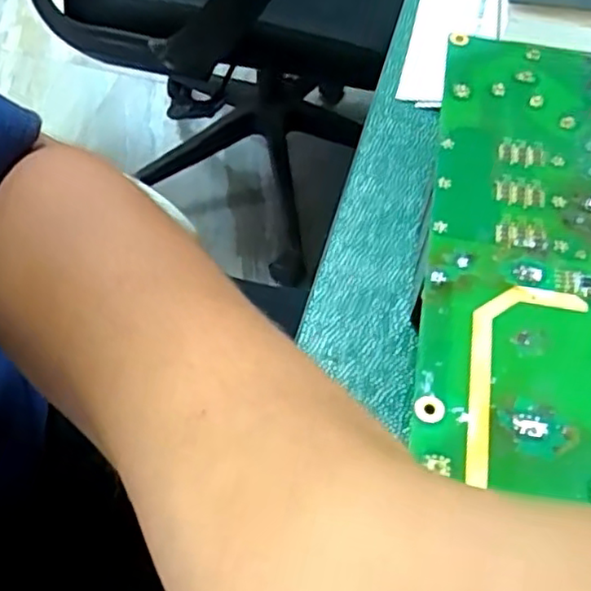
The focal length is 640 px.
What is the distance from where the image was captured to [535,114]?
0.789ft

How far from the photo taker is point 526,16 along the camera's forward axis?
0.328m

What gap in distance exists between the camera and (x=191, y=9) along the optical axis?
92.8cm

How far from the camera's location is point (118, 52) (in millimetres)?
995

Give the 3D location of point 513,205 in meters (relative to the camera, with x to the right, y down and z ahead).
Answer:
(0.069, -0.026, 0.211)

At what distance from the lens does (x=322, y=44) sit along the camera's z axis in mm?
894

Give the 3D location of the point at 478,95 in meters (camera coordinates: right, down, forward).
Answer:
(0.066, -0.068, 0.246)

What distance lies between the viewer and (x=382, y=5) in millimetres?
930

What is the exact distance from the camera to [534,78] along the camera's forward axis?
255 millimetres

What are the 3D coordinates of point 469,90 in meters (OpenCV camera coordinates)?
(0.063, -0.070, 0.246)

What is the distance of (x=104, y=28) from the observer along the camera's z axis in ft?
3.206

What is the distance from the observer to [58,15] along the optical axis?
0.985m
